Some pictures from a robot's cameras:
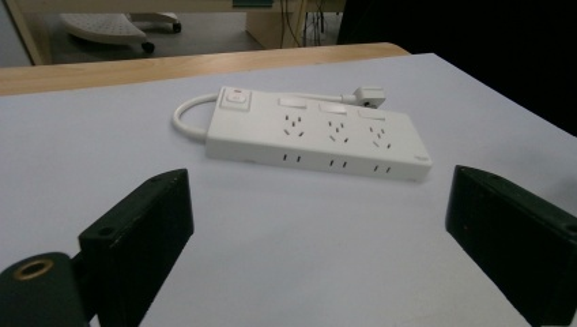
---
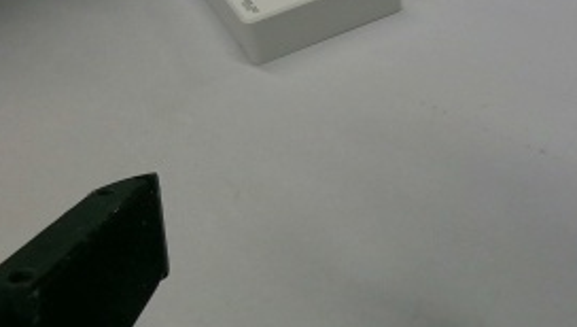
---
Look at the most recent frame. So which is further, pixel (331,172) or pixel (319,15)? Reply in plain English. Looks like pixel (319,15).
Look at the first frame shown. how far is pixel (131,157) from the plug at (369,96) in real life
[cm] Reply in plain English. Around 25.6 centimetres, point to point.
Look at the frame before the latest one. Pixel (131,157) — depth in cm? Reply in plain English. I'd say 25.4 centimetres.
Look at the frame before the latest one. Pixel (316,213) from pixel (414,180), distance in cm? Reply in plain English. approx 11.7 centimetres
